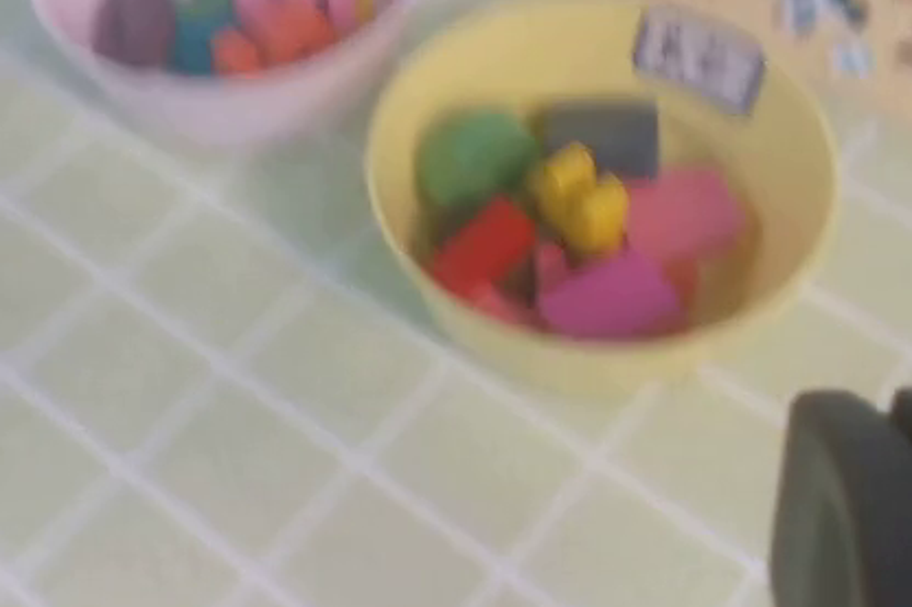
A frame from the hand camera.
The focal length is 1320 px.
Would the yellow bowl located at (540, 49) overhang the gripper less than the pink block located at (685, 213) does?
no
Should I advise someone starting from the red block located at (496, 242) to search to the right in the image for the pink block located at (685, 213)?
yes
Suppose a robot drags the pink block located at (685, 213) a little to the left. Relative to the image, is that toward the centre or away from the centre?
toward the centre
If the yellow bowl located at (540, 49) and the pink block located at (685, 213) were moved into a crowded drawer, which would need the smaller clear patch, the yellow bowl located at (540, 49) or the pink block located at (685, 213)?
the pink block
